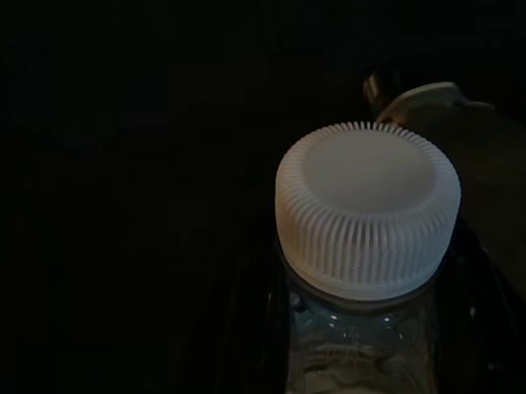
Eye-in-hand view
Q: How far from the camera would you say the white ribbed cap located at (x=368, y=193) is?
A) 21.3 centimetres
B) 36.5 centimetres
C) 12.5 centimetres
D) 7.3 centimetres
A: D
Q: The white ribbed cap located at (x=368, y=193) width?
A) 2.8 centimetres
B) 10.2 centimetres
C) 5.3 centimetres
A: A
